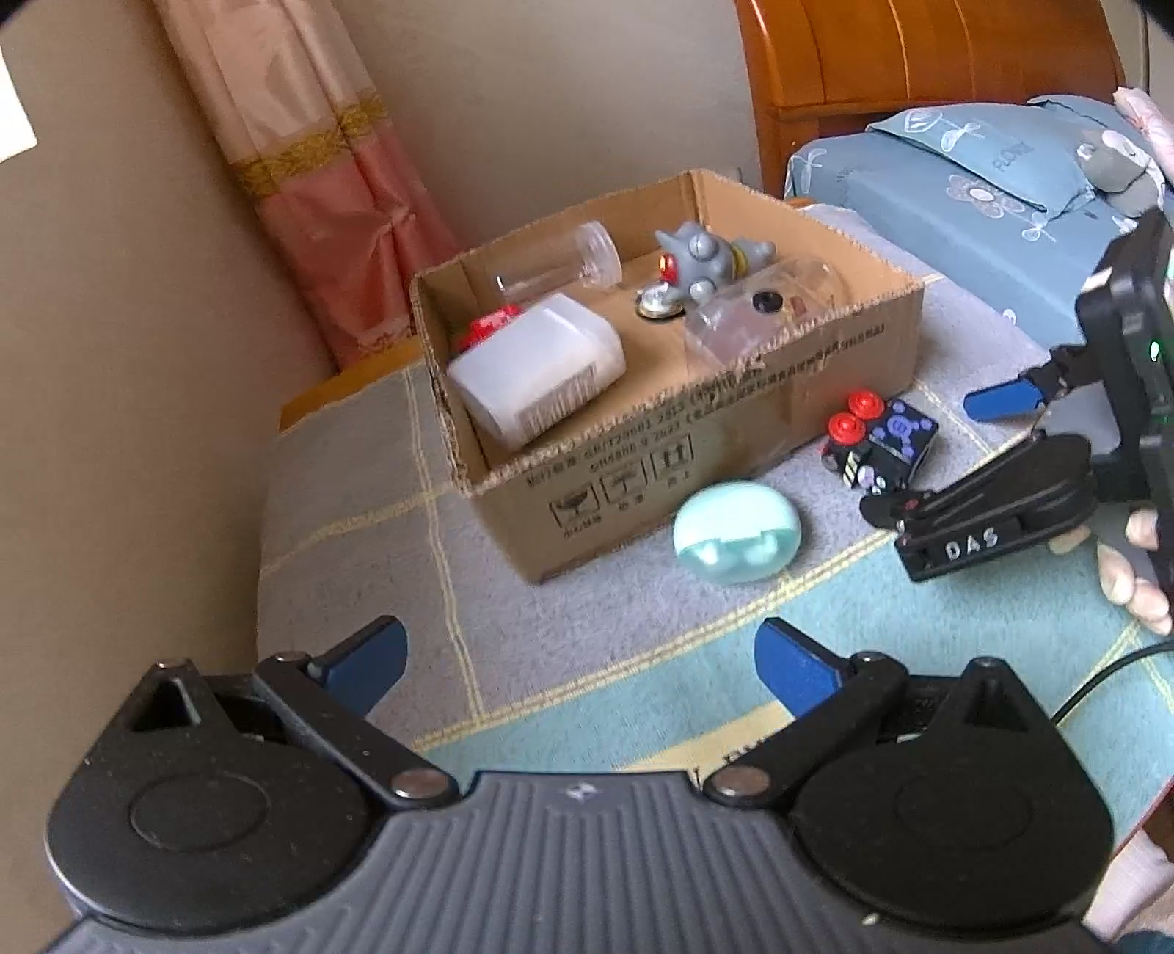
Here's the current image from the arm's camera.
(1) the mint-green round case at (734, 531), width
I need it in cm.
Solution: 5.9 centimetres.
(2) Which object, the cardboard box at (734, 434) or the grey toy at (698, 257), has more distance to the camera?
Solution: The grey toy.
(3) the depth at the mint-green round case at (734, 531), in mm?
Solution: 233 millimetres.
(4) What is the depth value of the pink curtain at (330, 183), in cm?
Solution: 56.5 centimetres.
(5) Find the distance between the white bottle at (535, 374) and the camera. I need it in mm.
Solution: 279 millimetres.
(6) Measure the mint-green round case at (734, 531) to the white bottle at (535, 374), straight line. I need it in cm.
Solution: 12.9 centimetres.
